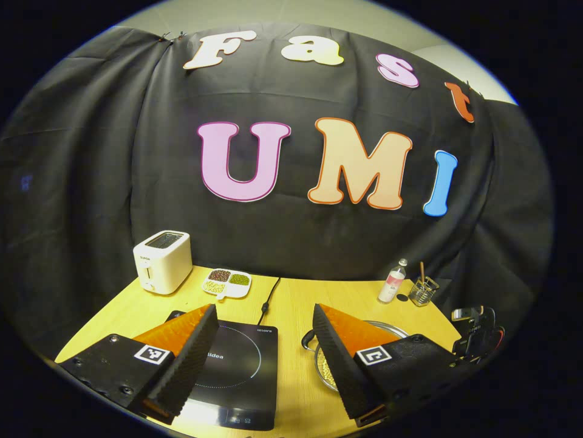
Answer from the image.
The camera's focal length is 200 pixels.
How far from the camera would you say the toaster seen at (163, 260) is (inches)? Digits only. 16.9
What is the Euclidean distance between the divided dish seen at (228, 283) and the toaster seen at (163, 260) (inches)? Digits only. 9.6
Of the surface at (206, 204) and the surface at (297, 313), which lies nearer to the camera? surface at (297, 313)
How far away from the viewer does the divided dish seen at (228, 283) sit (inches)? Digits only. 23.3
Judge whether the surface at (410, 175) lies more than 47 inches away from the camera. True or false? False
Let me know the depth of the surface at (344, 259). Report lengths in inches. Digits only. 27.5
i need the depth for the surface at (392, 227)
Report lengths in inches. Digits only. 26.3
